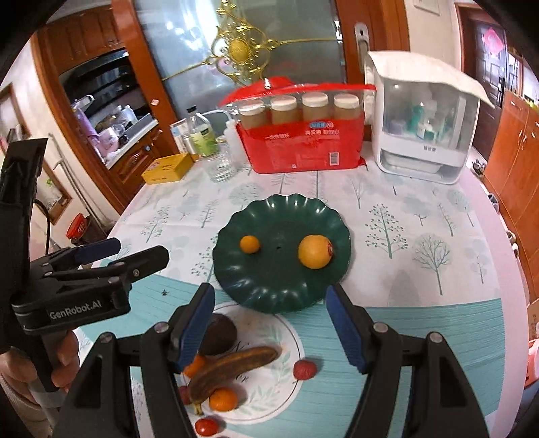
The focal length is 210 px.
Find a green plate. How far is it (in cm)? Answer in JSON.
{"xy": [268, 280], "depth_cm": 33.2}
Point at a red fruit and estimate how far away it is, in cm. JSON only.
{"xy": [306, 370], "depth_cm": 21.4}
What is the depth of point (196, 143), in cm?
58.2
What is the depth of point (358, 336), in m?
0.068
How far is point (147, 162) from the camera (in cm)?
141.7
